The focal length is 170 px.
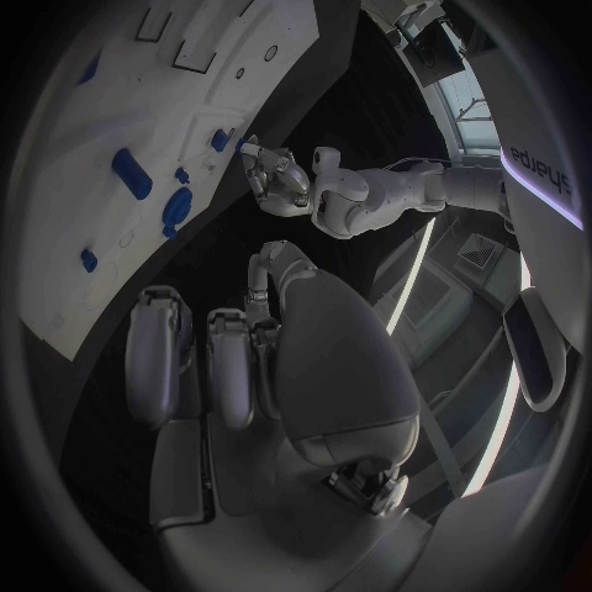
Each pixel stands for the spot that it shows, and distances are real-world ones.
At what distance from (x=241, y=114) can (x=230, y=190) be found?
0.972ft

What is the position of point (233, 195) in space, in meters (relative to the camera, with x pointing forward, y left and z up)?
(0.537, 0.209, 0.285)

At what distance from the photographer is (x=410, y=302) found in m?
2.162

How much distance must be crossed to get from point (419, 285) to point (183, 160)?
286.4 cm

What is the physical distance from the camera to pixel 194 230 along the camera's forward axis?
1.338 feet

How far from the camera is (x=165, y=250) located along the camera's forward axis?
309 millimetres

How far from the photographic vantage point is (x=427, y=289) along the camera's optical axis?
78.90 inches

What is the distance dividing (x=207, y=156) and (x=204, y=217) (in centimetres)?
23.9

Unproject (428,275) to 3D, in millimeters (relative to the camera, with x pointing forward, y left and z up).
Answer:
(2028, -2086, 230)

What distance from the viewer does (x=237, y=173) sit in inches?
16.22

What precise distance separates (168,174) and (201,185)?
119mm

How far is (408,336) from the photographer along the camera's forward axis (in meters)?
2.060

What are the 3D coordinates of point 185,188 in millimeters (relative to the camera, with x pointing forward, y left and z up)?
(215, 171, 137)

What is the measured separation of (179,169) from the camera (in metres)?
0.171

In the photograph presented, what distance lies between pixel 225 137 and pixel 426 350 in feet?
8.646

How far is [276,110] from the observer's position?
30.0 centimetres

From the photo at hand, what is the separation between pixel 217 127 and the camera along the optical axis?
17.1cm
